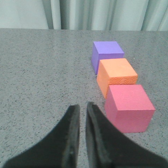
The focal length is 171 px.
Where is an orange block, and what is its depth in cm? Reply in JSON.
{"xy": [115, 75], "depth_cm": 32.2}
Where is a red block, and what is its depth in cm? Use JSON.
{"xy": [129, 106], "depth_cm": 26.0}
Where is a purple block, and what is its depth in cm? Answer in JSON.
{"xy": [107, 54], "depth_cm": 38.8}
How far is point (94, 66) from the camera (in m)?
0.430
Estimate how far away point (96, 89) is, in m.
0.378
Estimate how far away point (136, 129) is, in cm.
28.8
